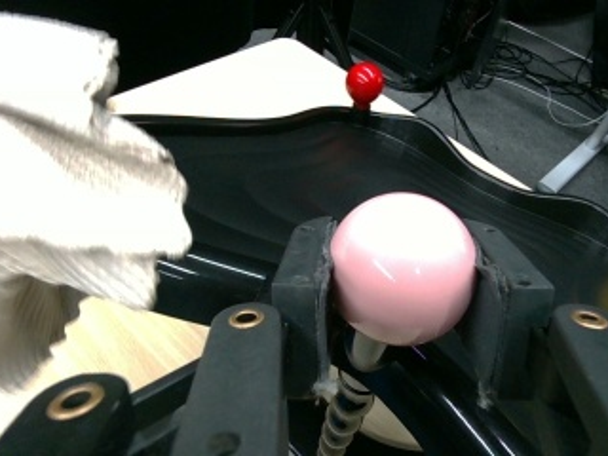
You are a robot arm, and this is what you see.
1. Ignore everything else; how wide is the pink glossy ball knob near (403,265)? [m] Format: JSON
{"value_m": 0.028}
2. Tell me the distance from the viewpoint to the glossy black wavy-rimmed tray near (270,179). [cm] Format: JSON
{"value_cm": 22.8}
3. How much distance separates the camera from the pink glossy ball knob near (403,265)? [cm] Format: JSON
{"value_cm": 7.9}
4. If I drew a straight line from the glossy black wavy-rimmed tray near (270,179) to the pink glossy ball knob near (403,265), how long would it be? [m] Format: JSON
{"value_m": 0.162}
